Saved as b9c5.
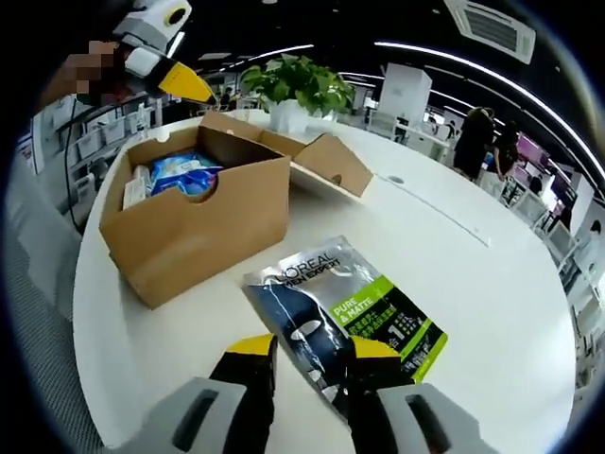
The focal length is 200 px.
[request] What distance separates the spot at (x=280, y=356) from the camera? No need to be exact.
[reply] roughly 12 cm
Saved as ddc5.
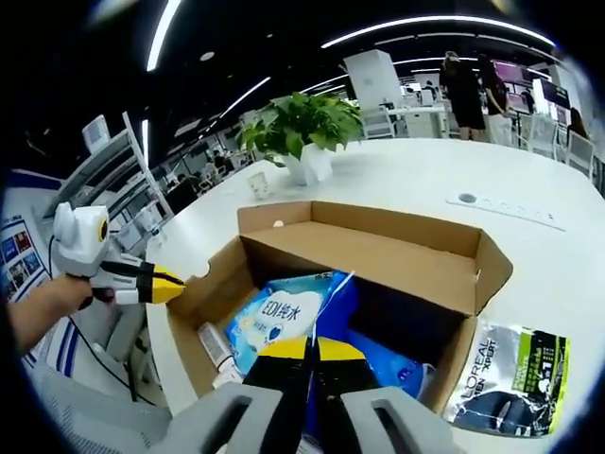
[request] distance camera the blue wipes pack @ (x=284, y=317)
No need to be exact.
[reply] roughly 16 cm
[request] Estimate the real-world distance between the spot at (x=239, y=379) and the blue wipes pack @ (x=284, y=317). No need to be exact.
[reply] roughly 7 cm
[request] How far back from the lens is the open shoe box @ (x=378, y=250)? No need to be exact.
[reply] roughly 21 cm
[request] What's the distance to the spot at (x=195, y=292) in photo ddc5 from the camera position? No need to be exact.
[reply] roughly 24 cm
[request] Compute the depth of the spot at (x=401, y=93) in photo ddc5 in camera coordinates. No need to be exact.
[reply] roughly 362 cm
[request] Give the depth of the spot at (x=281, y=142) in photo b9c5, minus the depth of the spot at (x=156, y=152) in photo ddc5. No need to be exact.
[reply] -374 cm
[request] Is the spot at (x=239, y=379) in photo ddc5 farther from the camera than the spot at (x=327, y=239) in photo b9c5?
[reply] nope
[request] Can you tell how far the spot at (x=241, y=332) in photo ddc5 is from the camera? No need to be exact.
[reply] roughly 18 cm
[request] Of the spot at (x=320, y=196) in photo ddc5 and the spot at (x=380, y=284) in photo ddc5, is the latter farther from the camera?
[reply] nope
